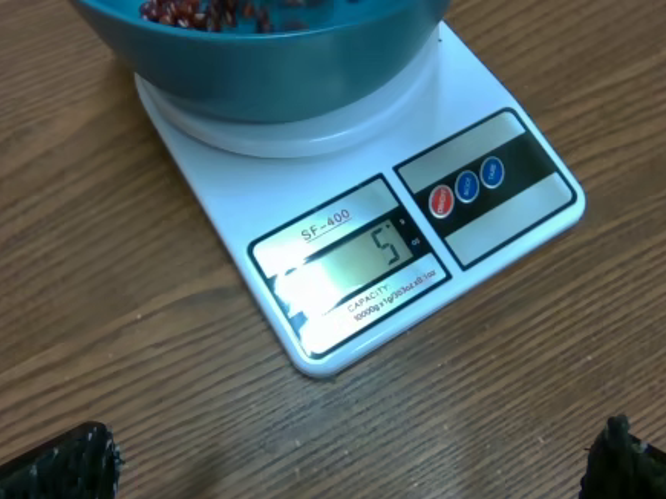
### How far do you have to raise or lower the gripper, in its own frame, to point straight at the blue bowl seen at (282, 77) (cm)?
Up 6.0 cm.

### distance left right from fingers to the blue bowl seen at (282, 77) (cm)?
Left 2.4 cm.

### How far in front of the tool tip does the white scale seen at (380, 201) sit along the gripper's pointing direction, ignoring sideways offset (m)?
0.136 m.

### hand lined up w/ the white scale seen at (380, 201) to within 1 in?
Yes.

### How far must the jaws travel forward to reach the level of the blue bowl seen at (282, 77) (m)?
0.101 m.

